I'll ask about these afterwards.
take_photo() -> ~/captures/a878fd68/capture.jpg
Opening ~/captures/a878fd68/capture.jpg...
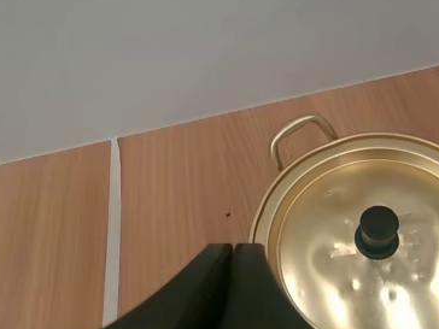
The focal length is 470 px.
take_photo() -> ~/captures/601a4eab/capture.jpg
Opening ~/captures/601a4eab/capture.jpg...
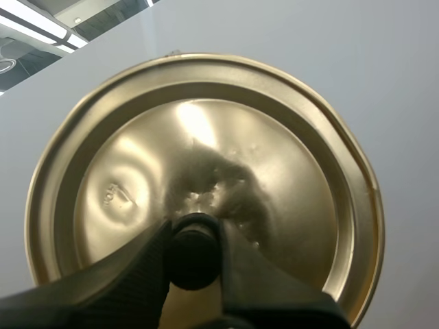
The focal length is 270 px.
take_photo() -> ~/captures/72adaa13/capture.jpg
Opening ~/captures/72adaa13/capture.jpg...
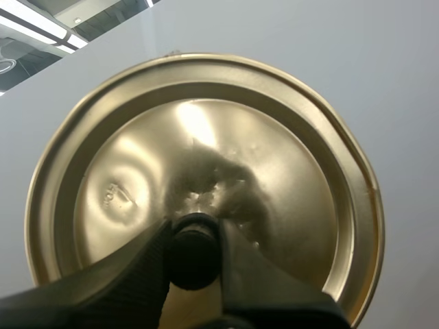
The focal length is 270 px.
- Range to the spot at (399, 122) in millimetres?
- 380 mm or so.
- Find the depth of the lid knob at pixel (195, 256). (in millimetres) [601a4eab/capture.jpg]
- The lid knob at pixel (195, 256) sits about 108 mm away.
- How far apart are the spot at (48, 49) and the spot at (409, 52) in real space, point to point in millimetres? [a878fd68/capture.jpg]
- Approximately 326 mm.
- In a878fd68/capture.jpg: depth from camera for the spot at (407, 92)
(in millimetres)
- I'd estimate 442 mm.
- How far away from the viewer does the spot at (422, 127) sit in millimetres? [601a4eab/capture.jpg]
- Maybe 375 mm.
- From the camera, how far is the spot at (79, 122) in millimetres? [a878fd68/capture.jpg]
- I'd say 483 mm.
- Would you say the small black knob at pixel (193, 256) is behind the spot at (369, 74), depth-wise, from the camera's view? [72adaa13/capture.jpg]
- No.
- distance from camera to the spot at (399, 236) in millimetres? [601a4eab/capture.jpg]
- That's 401 mm.
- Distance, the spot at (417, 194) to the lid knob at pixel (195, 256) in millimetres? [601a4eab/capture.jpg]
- Around 408 mm, point to point.
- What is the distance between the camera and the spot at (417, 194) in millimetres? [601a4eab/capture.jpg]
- Looks like 389 mm.
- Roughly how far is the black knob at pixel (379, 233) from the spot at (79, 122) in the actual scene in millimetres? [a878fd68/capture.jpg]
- Roughly 323 mm in a straight line.
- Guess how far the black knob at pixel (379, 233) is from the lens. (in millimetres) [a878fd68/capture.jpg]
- It's 271 mm away.
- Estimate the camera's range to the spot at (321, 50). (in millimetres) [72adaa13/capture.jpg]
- Approximately 393 mm.
